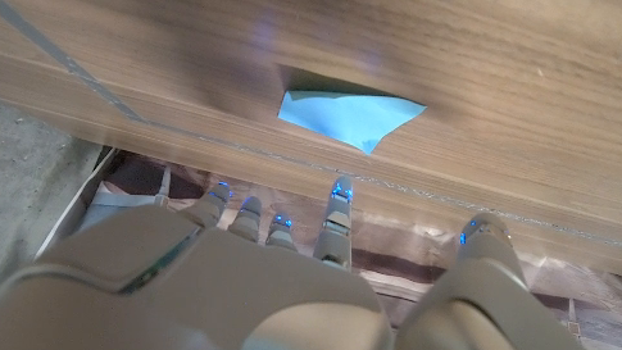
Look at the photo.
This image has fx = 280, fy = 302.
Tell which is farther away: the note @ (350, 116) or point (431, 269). point (431, 269)
